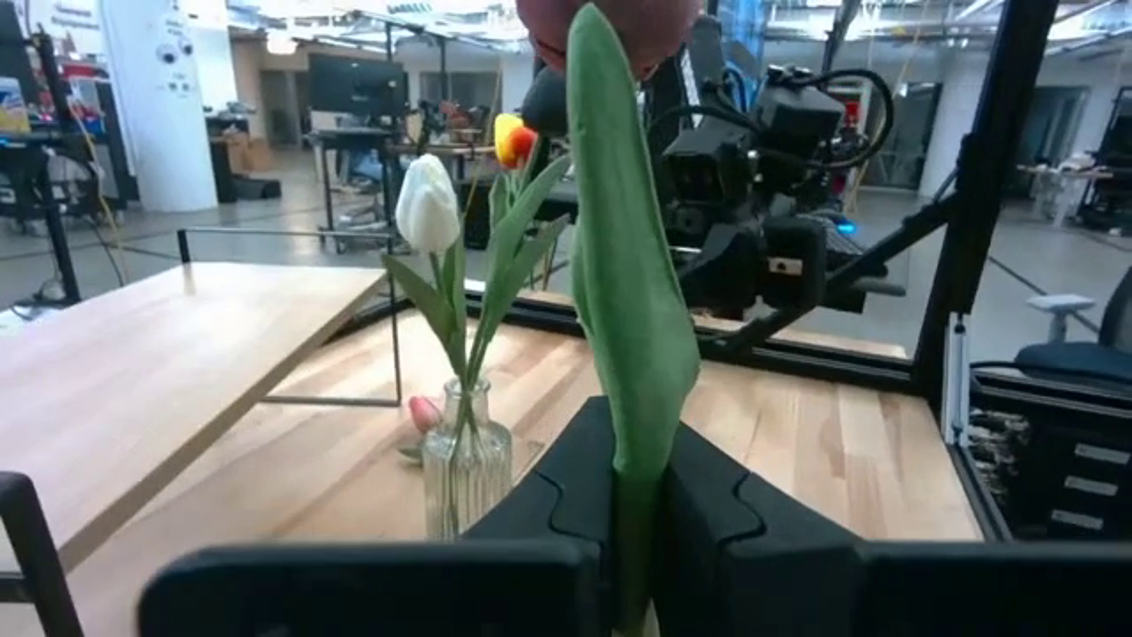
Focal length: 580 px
I'm about to grab the white tulip. How wide is it? A rough figure will do.
To fit around the white tulip, the fingers should spread 3 cm.
Which is at a greater distance from the camera, the white tulip or the vase near (466, 452)?
Of the white tulip and the vase near (466, 452), the camera is farther from the vase.
How long is the white tulip, as best you can tell? A rough figure will do.
The longest visible dimension of the white tulip is 5 cm.
